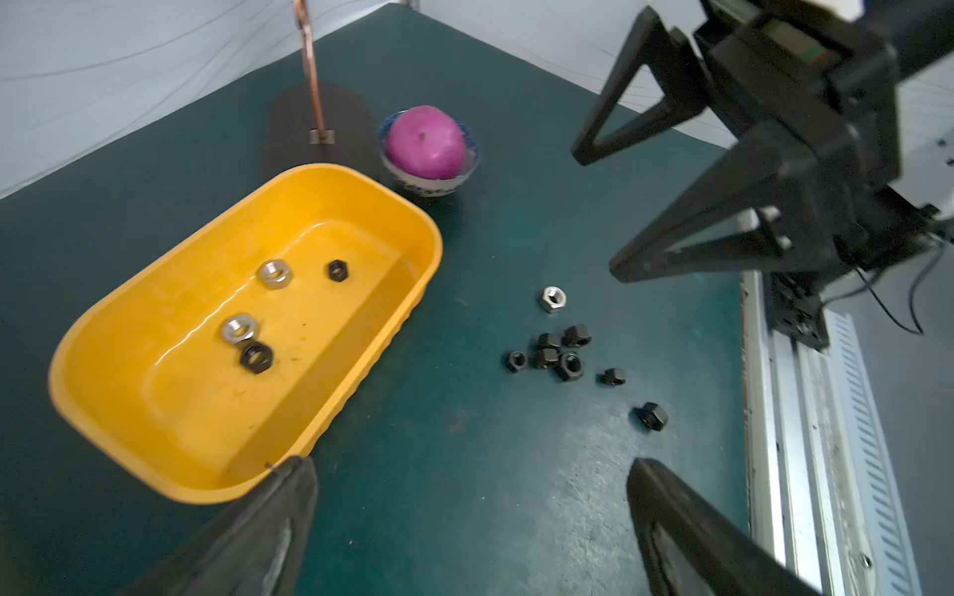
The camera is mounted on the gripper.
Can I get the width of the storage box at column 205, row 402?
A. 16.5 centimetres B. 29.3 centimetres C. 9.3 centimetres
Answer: A
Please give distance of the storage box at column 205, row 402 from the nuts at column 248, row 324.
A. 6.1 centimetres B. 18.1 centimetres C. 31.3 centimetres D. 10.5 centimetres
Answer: A
